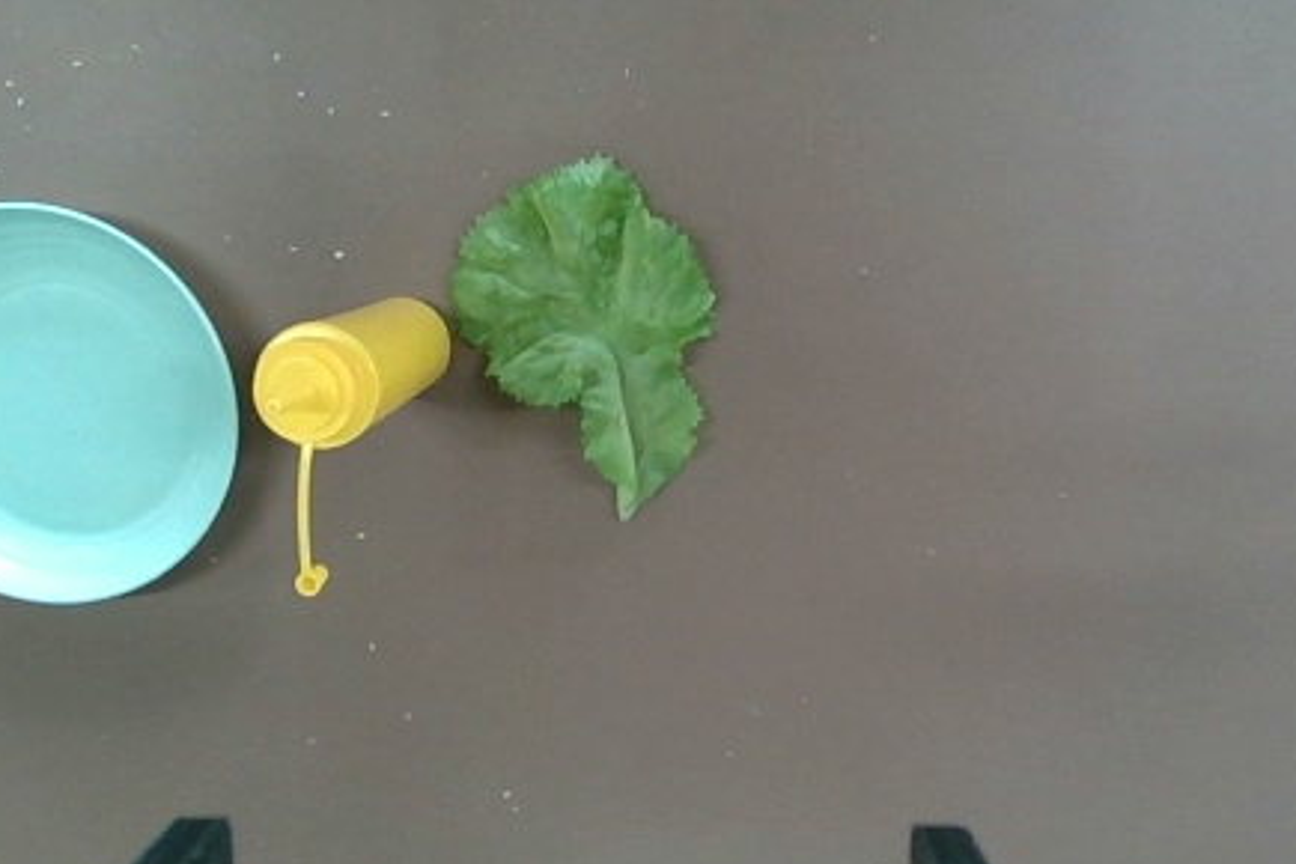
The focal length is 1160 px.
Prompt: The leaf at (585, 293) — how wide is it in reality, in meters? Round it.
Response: about 0.14 meters

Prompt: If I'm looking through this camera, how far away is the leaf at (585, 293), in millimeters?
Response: about 552 millimeters

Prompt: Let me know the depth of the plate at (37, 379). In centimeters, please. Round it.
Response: about 57 centimeters

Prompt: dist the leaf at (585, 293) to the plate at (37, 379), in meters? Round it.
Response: about 0.28 meters

